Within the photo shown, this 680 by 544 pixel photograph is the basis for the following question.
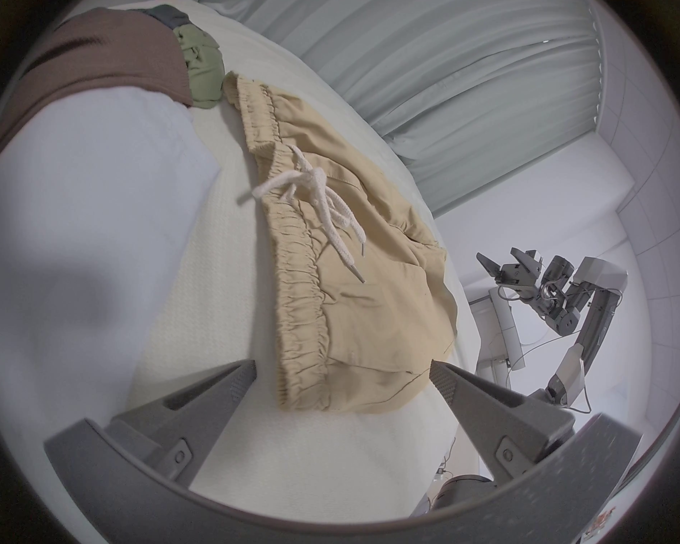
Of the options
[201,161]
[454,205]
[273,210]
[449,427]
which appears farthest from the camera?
[454,205]

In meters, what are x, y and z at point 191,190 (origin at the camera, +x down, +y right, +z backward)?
(-0.044, -0.079, -0.079)

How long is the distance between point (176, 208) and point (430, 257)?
0.385 metres

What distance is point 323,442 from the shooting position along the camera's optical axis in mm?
85

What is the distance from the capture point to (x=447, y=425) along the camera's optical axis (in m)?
0.224

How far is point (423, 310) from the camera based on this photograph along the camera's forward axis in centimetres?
25.6

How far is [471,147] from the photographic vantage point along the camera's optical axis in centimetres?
122.1

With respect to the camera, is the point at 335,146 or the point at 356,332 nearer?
the point at 356,332

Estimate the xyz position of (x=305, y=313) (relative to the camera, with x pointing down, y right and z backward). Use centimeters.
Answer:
(2.3, -2.0, -10.4)

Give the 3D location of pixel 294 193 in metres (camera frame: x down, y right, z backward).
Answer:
(-0.060, -0.035, -0.136)

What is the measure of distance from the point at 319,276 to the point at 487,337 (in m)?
2.816

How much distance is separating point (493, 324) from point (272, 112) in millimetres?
2821

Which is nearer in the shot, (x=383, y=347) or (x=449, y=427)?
(x=383, y=347)

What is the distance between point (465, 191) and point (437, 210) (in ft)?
1.318

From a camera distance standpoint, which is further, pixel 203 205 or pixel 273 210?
pixel 273 210

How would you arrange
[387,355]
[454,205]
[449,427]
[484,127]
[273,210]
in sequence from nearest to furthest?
[273,210] → [387,355] → [449,427] → [484,127] → [454,205]

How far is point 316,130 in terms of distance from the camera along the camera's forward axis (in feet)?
0.468

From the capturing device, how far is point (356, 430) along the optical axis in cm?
10.5

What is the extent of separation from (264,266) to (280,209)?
0.044 meters

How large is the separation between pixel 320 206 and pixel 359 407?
0.142m

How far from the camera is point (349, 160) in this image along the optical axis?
0.158 metres

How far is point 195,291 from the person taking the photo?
7.6 cm

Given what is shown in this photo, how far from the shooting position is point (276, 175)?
12.0cm
